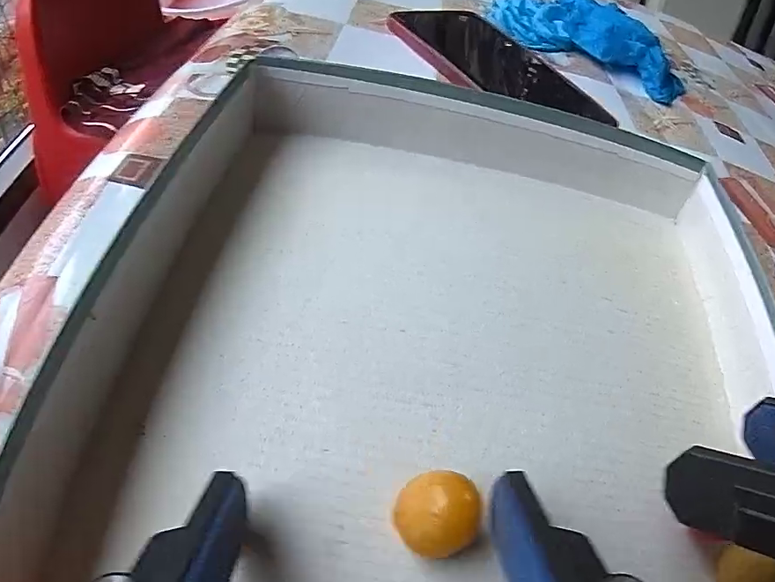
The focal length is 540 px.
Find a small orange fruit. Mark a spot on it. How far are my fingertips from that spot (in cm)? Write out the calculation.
Where the fingertips would meet: pixel (368, 485), depth ≈ 13.1 cm
Small orange fruit: pixel (437, 514), depth ≈ 11.7 cm
Ahead = object depth - fingertip depth = 11.7 - 13.1 = -1.4 cm
Right of the fingertips ≈ 1.5 cm
Down from the fingertips ≈ 0.4 cm
Total distance = √(ahead² + right² + down²) = √((-1.4)² + 1.5² + 0.4²) = 2.1 cm
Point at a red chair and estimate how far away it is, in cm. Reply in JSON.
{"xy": [83, 23], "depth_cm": 64.8}
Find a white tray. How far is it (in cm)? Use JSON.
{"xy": [453, 111], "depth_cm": 21.3}
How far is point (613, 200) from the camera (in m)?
0.23
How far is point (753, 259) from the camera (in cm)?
17.3
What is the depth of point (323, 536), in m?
0.13
